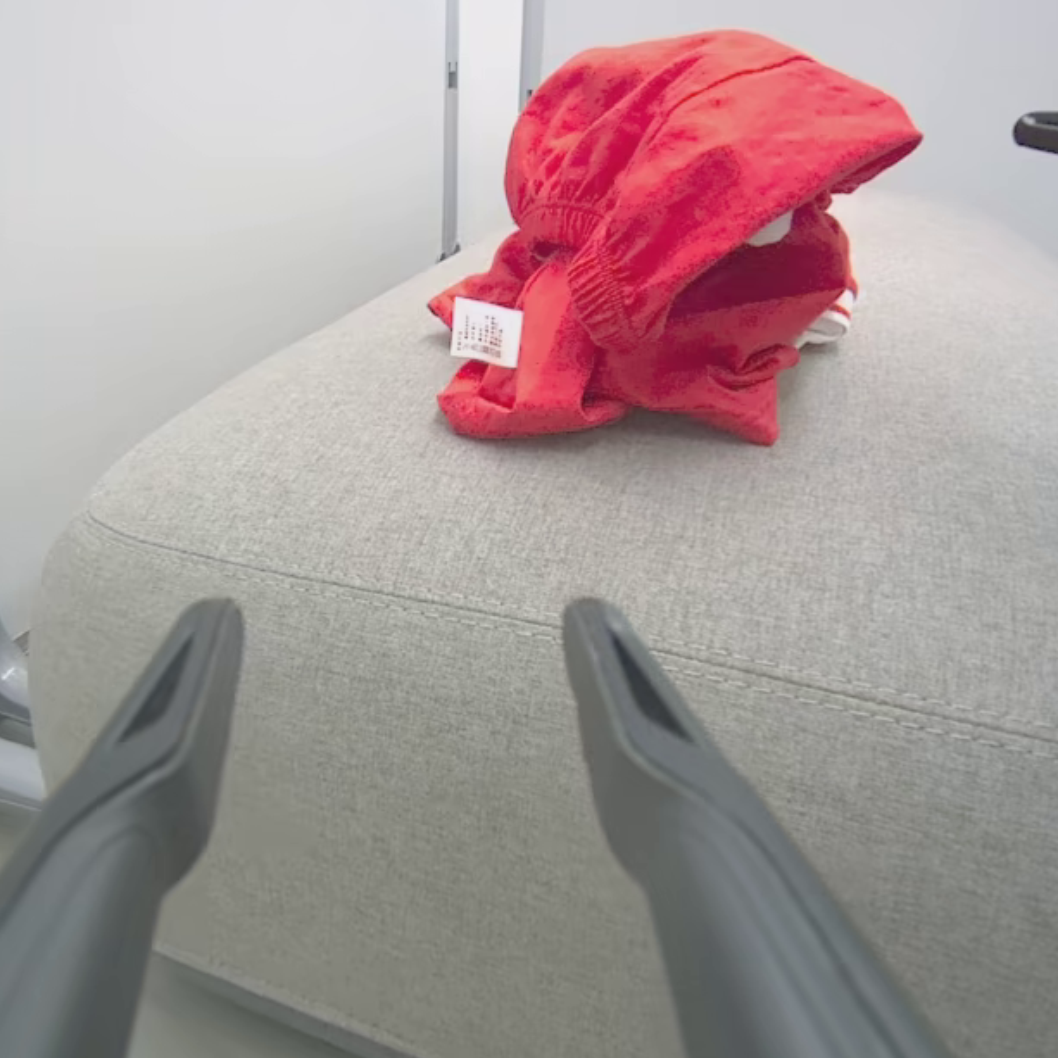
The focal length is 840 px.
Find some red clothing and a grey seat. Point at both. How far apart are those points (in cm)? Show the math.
Red clothing: pixel (670, 228), depth ≈ 28.0 cm
Grey seat: pixel (963, 539), depth ≈ 27.6 cm
Gap across the image ≈ 14.2 cm
Depth gap = 28.0 - 27.6 = 0.4 cm
Total distance = sqrt(gap across the image^2 + depth gap^2) = sqrt(14.2^2 + 0.4^2) = 14.2 cm
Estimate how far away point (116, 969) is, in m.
0.069
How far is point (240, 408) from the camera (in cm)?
41.2
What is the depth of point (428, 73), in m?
1.277
